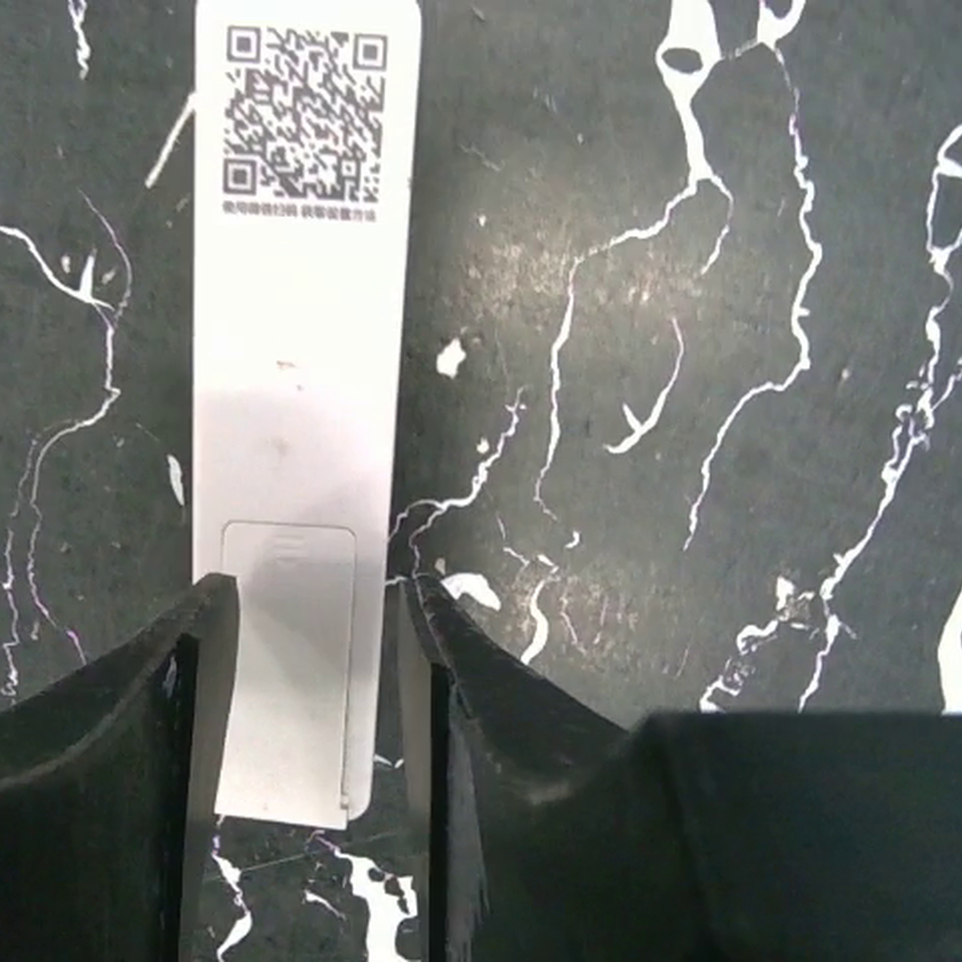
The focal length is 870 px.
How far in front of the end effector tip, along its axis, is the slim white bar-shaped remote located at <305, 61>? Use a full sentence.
The slim white bar-shaped remote located at <305, 61> lies ahead of the gripper tips, along the gripper axis, by 5.1 centimeters.
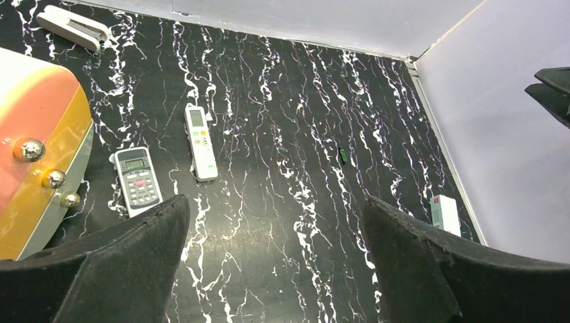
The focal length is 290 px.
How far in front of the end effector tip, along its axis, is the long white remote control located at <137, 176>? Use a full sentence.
The long white remote control located at <137, 176> lies ahead of the gripper tips, along the gripper axis, by 20.6 centimeters.
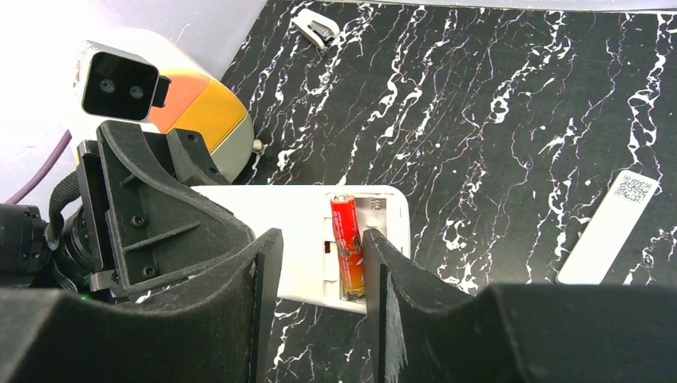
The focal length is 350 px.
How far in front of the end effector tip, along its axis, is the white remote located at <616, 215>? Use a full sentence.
The white remote located at <616, 215> lies ahead of the gripper tips, along the gripper axis, by 13.4 centimeters.
